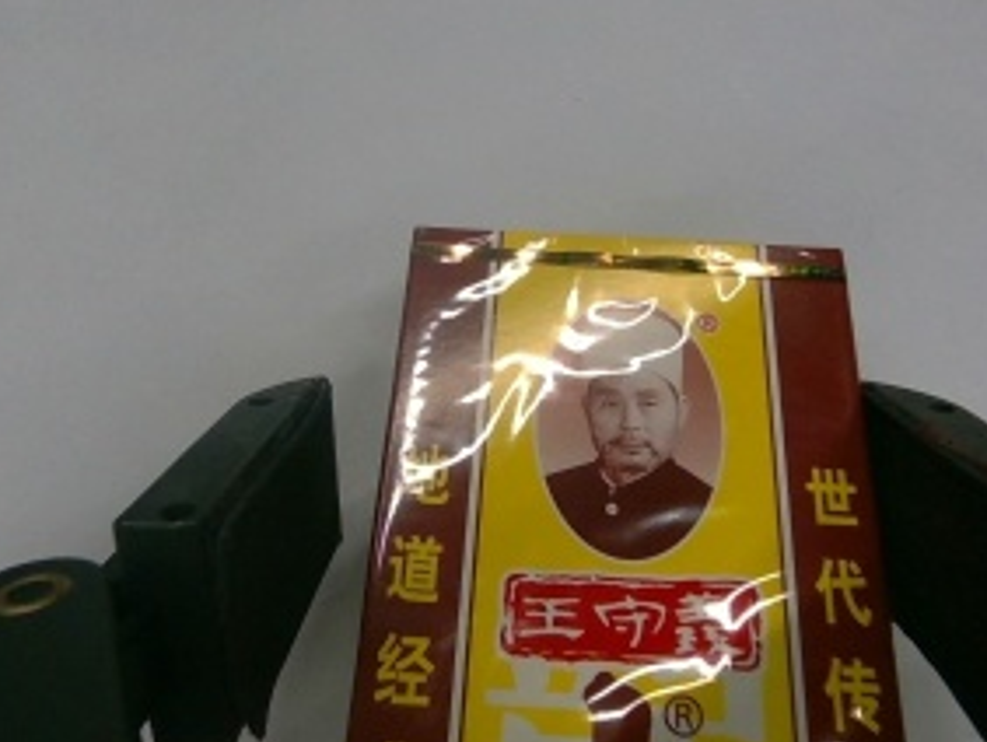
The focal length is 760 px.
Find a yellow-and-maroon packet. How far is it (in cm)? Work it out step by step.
Position in the image: (624, 652)
Opposite edges: (379, 516), (873, 516)
Apparent size = 873 - 379 = 494 px
True size: about 5.6 cm
Distance = focal length * true size / apparent size = 760 * 5.6 / 494 = 8.6 cm
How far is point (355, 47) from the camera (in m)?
0.149
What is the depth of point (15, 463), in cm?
11.5
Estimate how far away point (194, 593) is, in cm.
6.5
